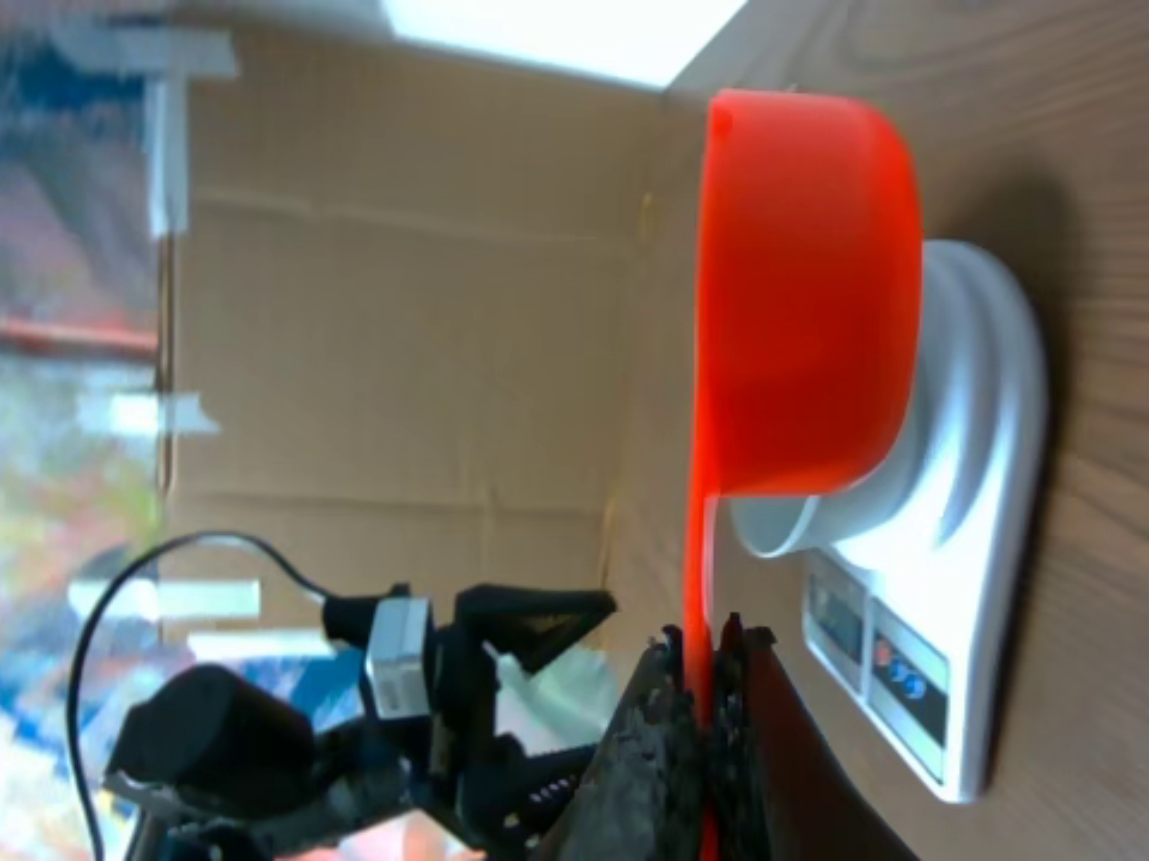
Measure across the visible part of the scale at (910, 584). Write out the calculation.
Real size: about 21.8 cm
Edges: (883, 735), (967, 244)
Apparent size = sqrt((967 - 883)^2 + (735 - 244)^2) = 498 px
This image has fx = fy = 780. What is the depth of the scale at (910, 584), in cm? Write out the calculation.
Distance from the camera = focal length * real size / apparent size = 780 * 21.8 / 498 = 34.1 cm
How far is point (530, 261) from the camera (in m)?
1.05
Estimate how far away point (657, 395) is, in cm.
92.1
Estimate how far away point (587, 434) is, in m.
1.11
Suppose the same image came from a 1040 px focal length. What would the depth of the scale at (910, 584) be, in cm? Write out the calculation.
Distance from the camera = focal length * real size / apparent size = 1040 * 21.8 / 498 = 45.5 cm
